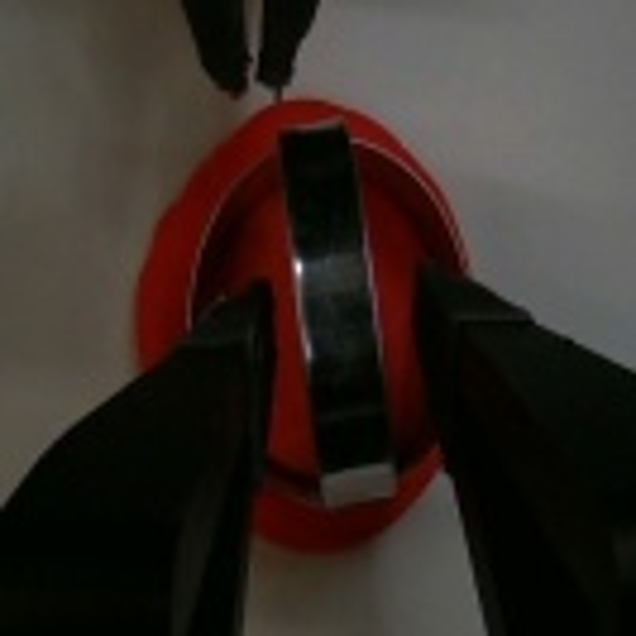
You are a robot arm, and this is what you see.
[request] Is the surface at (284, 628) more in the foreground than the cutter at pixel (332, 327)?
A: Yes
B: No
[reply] B
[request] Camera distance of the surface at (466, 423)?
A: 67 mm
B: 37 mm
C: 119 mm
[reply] C
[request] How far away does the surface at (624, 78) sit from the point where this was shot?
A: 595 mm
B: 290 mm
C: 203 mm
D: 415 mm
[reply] C
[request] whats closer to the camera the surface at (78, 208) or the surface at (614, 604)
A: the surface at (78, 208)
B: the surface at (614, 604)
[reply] B
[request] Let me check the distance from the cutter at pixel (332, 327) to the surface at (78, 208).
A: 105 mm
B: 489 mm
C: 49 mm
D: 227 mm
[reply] A
